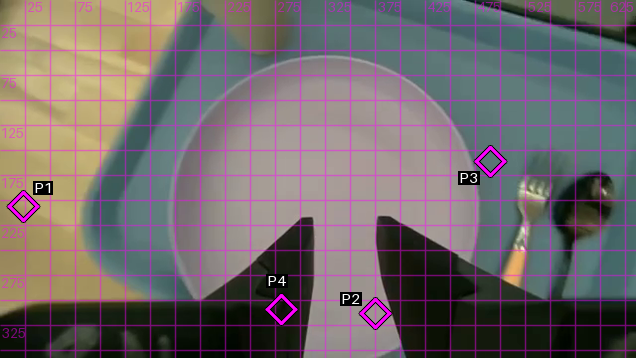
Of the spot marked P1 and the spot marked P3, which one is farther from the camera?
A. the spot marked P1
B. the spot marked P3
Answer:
A.
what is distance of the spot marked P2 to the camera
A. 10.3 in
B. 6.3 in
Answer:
A.
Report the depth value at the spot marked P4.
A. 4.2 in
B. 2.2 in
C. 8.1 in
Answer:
B.
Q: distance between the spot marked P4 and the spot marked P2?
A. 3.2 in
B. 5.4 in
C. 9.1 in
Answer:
C.
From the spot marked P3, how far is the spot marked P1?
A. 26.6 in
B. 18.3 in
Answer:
B.
